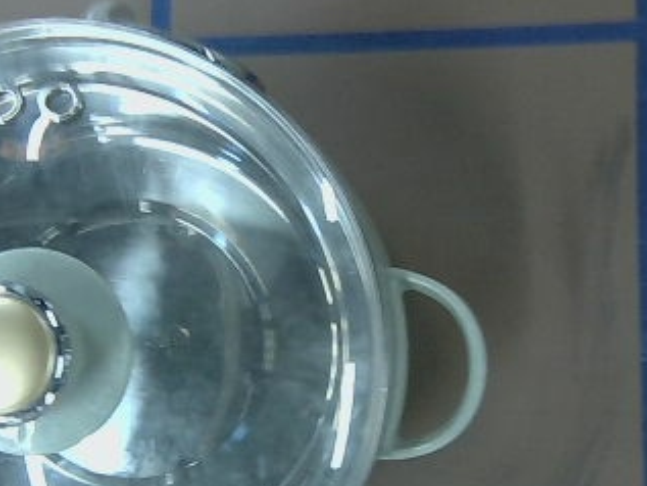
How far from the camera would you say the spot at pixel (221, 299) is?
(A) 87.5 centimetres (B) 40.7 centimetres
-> B
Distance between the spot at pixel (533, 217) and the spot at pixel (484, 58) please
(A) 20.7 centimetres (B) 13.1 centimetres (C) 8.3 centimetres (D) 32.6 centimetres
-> C
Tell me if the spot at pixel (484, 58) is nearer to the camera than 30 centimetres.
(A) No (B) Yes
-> A
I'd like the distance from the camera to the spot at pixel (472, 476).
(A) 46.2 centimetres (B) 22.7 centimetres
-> A
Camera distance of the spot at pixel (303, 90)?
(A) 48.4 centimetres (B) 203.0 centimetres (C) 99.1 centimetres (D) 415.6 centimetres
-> A
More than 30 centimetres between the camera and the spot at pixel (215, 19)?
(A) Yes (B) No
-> A
